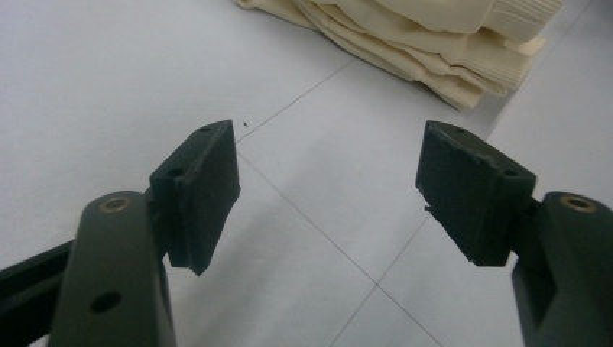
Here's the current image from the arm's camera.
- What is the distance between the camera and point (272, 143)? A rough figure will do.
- I'd say 0.16 m.
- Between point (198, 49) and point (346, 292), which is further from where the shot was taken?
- It would be point (198, 49).
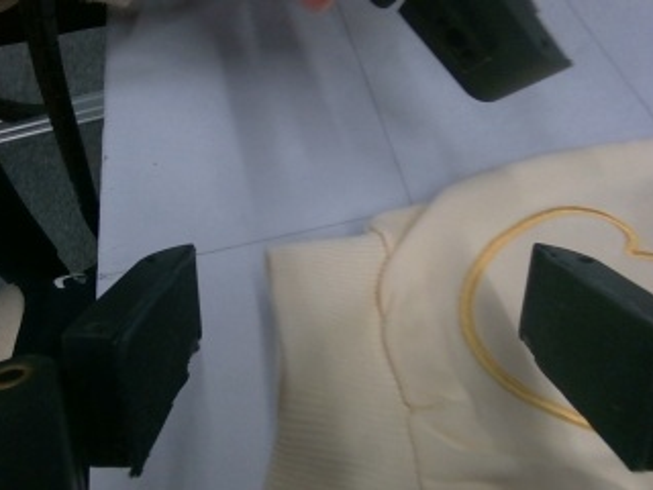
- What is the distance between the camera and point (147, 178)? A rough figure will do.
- I'd say 0.16 m.
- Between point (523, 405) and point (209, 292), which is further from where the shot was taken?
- It would be point (209, 292).
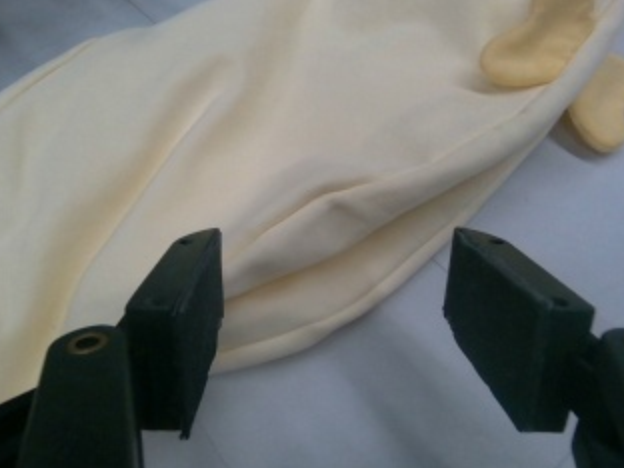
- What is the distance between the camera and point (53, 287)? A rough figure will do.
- I'd say 0.13 m.
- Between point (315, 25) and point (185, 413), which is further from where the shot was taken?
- It would be point (315, 25).
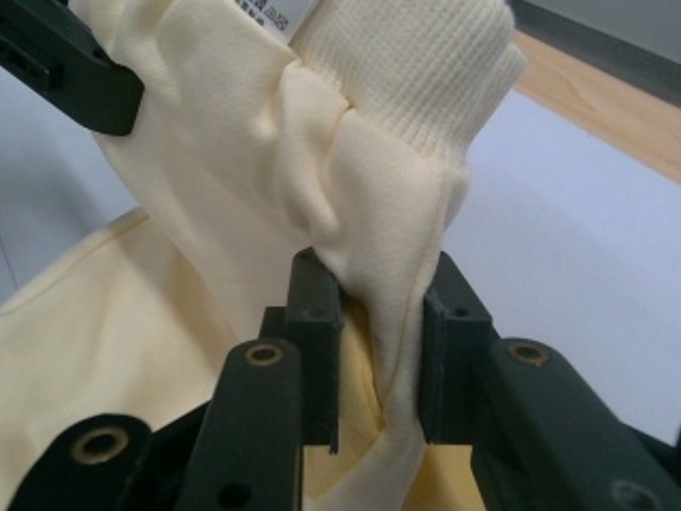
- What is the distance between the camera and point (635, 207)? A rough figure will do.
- I'd say 0.24 m.
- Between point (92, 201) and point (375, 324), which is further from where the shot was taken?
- It would be point (92, 201).
